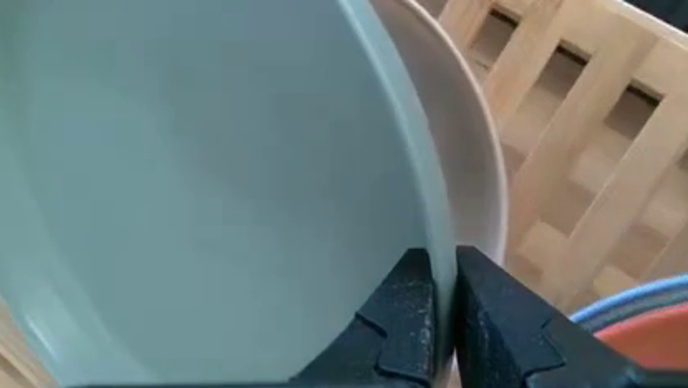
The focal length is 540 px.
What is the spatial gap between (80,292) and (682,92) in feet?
0.692

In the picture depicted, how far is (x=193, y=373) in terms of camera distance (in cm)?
17.0

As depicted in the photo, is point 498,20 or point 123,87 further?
point 498,20

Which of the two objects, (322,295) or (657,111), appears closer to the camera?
(322,295)

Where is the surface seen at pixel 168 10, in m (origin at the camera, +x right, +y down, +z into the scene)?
(-0.043, -0.045, 0.134)

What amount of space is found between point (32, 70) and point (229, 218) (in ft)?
0.268

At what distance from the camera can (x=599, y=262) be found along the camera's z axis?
0.584ft

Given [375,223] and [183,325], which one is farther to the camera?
[183,325]

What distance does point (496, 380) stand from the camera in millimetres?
71

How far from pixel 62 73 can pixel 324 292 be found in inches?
4.15

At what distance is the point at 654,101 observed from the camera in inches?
6.58

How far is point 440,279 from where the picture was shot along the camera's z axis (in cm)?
9.0

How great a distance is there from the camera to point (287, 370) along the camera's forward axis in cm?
14.7

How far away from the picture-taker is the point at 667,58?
164 mm

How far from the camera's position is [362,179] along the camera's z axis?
4.49 inches

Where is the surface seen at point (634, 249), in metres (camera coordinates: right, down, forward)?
(0.098, 0.019, 0.173)

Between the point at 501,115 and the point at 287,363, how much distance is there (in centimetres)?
11.0

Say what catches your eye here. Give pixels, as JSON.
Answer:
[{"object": "off-white plate", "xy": [478, 164]}]
